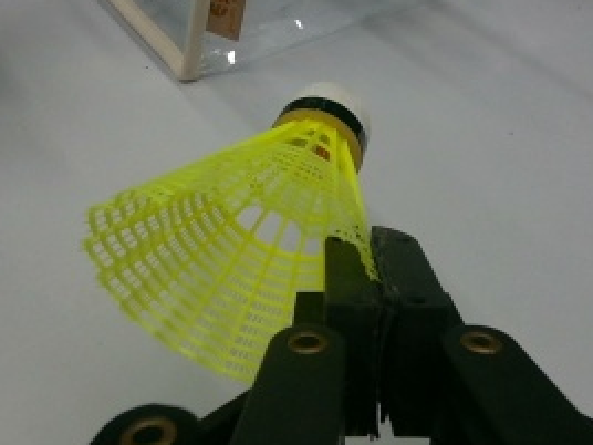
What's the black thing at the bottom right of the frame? Part of the gripper
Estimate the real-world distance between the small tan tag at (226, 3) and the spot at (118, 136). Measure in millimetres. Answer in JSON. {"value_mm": 87}
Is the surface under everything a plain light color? Yes, it's a plain light grey or white surface.
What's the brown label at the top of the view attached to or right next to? The clear, pale-edged item
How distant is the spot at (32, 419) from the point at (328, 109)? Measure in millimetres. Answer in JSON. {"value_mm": 136}
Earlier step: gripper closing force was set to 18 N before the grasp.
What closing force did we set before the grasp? The closing force was set to 18 N.
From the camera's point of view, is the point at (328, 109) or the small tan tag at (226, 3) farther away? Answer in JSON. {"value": "small tan tag"}
